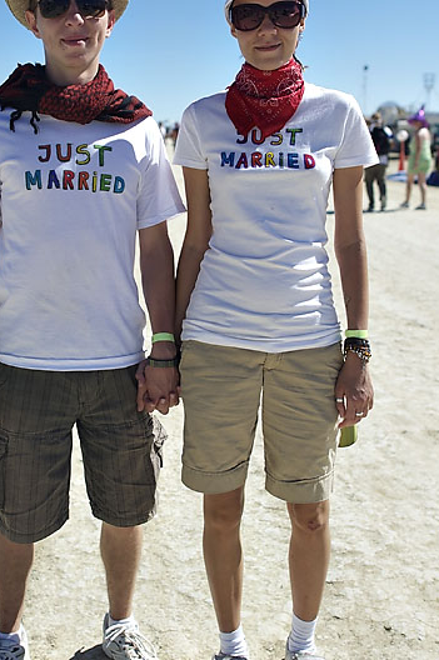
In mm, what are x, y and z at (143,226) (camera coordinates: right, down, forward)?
(-244, -331, 2364)

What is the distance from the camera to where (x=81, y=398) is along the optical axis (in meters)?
2.30

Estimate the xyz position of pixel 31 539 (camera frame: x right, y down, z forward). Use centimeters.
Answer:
(-58, 65, 234)

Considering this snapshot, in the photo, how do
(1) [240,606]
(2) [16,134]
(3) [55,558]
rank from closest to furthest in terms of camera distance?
(2) [16,134], (1) [240,606], (3) [55,558]

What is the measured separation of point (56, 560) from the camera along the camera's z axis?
314 cm

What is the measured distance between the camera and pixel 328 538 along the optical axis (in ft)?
7.96

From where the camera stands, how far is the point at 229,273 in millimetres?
2262

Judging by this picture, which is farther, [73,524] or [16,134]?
[73,524]

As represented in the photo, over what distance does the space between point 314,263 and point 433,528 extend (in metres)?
1.66

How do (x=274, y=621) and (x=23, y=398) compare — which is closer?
(x=23, y=398)

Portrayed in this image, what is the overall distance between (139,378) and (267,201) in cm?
67

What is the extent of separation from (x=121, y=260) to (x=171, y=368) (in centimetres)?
37

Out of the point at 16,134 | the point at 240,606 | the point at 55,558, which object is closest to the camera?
the point at 16,134

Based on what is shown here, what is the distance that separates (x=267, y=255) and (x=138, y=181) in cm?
46

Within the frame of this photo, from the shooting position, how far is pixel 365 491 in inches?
147

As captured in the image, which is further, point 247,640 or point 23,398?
point 247,640

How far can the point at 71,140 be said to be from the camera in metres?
2.19

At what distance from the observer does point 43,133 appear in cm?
219

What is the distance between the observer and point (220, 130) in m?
2.23

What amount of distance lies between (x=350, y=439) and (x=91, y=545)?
141 centimetres

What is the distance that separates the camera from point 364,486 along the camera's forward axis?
12.4 ft

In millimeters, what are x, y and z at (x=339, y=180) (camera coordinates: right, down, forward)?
(365, -458, 2288)

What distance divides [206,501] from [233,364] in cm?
45
